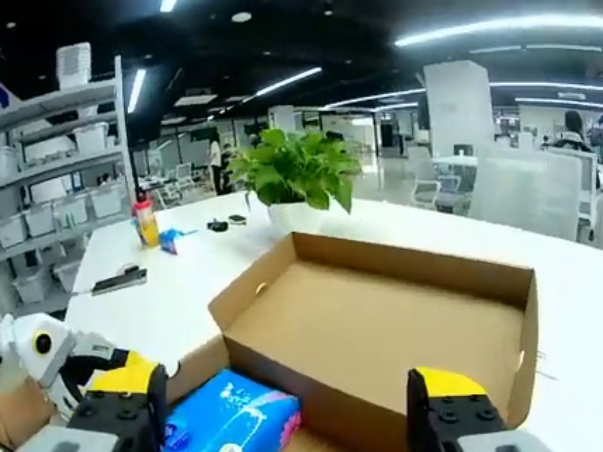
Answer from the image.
Q: is the point at (512, 218) closer than 220 centimetres to the camera
A: Yes.
Q: is the point at (281, 177) closer than 40 centimetres to the camera
A: No.
Q: is the point at (276, 170) closer than 30 centimetres to the camera
A: No.
Q: is the point at (255, 157) closer than 160 centimetres to the camera
A: Yes.
Q: is the point at (460, 348) closer than 9.5 centimetres to the camera
A: No.
Q: is the point at (65, 208) closer than 140 centimetres to the camera
A: No.
Q: Find the depth of the point at (508, 353). Measure in centimetres.
A: 19.2 centimetres, roughly.
